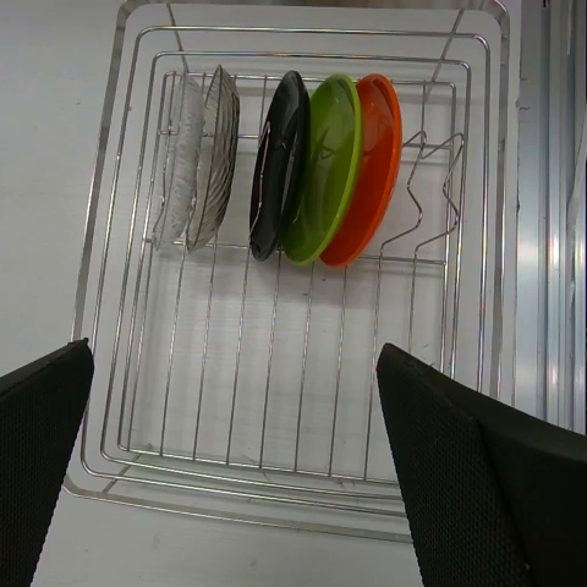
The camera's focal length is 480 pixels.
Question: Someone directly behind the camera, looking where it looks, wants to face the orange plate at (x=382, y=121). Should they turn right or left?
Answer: right

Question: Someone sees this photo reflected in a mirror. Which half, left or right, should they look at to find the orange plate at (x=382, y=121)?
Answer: left

